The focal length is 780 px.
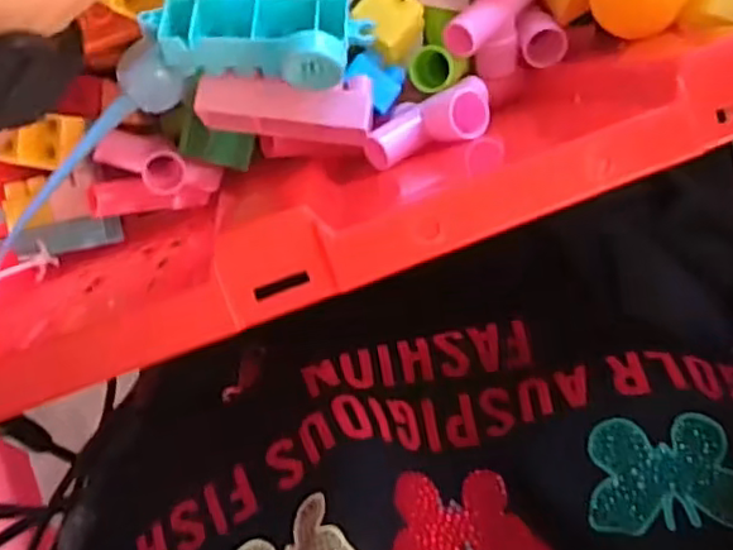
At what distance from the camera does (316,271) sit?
0.803 ft

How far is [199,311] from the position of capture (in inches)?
9.59

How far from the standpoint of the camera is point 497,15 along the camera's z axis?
0.322 meters

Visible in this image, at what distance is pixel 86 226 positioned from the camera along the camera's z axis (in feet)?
1.199

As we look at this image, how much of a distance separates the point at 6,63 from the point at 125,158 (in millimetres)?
185

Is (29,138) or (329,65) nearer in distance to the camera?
(329,65)

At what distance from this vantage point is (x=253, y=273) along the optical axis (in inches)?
9.60

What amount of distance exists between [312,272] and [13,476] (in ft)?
0.741

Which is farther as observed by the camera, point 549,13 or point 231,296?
point 549,13

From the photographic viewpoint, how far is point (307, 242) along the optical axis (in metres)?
0.243

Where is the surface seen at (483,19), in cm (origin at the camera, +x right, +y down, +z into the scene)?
(4.8, -10.5, 31.9)

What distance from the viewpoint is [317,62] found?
0.927ft

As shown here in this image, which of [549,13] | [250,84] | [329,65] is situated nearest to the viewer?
[329,65]

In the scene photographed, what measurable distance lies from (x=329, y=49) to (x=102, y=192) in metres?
0.135

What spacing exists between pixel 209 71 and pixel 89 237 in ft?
0.369

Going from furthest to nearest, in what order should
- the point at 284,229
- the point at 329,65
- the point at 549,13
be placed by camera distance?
1. the point at 549,13
2. the point at 329,65
3. the point at 284,229

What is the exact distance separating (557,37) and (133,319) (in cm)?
21.7

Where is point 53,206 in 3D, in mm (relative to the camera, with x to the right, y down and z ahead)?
(-149, -33, 363)

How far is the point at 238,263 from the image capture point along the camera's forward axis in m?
0.242

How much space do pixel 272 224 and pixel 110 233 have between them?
16.5cm

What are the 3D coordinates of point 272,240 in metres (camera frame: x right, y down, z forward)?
(-0.030, -0.011, 0.242)

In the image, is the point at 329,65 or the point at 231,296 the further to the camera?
the point at 329,65

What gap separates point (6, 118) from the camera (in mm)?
177
